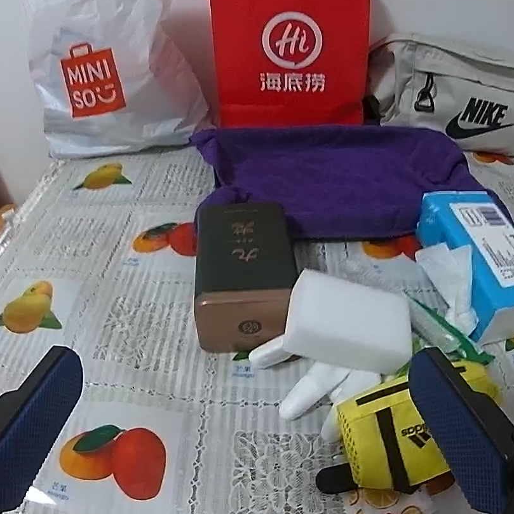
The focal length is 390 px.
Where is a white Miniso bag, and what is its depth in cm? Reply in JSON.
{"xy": [107, 52], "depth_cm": 43.7}
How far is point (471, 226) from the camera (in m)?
0.334
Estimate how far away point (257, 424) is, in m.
0.260
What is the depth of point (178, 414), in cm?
26.5
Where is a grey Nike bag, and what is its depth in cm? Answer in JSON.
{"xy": [463, 90], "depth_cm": 51.7}
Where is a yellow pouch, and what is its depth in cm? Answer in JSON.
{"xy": [387, 439], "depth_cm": 20.5}
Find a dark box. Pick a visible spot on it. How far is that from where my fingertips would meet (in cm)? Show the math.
Where the fingertips would meet: pixel (246, 340), depth: about 13.1 cm
Dark box: pixel (244, 274), depth: about 29.1 cm
Forward = object depth - fingertip depth = 29.1 - 13.1 = 16.0 cm
Right of the fingertips: about -0.2 cm
Down from the fingertips: about -0.8 cm
Total distance = sqrt(forward^2 + right^2 + down^2) = sqrt(16.0^2 + (-0.2)^2 + (-0.8)^2) = 16.0 cm
